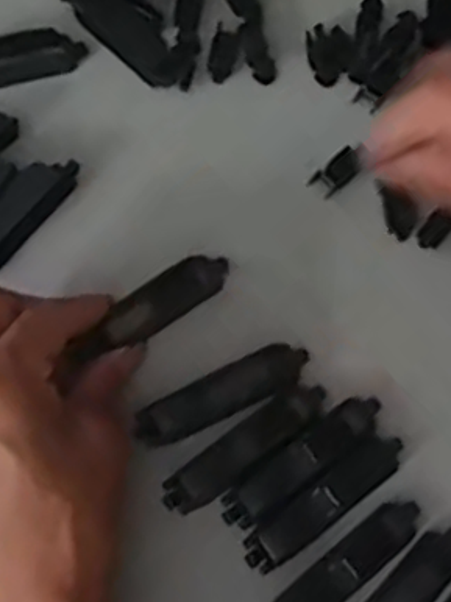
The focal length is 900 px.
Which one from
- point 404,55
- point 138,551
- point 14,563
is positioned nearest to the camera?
point 14,563

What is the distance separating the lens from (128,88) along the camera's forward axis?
16.70 inches

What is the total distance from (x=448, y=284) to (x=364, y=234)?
43 millimetres

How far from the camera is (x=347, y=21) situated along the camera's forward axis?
1.379 feet

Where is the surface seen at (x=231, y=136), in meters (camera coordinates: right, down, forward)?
(0.003, -0.077, 0.416)

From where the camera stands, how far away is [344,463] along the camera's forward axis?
0.38 meters

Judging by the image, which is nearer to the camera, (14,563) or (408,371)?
(14,563)

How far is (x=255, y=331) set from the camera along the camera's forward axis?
0.39 metres

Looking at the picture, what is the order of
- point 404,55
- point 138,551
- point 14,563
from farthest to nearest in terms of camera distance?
point 404,55 → point 138,551 → point 14,563

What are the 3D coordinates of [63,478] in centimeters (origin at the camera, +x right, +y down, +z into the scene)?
(-5.6, 6.1, 32.5)

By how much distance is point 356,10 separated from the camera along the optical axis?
0.42 metres

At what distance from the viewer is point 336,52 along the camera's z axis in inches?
16.52

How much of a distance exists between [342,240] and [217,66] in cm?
10.5

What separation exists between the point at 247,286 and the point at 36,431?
0.389 ft

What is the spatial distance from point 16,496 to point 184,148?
6.89 inches

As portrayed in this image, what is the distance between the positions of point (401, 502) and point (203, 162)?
173mm

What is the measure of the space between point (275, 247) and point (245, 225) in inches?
0.66

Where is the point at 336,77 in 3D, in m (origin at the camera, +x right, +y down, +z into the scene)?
(0.052, -0.106, 0.417)

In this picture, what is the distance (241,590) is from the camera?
36.8cm

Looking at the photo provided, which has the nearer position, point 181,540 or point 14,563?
point 14,563

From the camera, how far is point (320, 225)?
40.2 centimetres

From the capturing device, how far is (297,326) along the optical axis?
392mm
